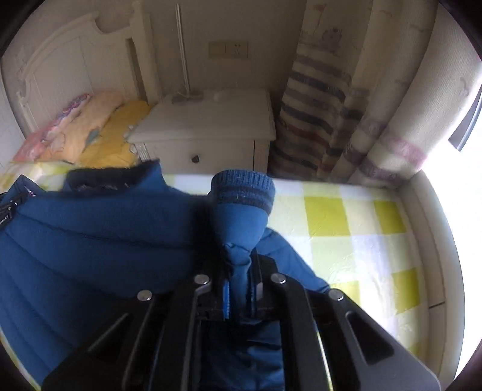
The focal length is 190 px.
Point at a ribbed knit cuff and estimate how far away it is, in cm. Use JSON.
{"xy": [248, 188], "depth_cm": 11.1}
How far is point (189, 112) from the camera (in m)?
0.632
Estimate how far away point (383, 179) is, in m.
0.222
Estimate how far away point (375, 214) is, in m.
0.213
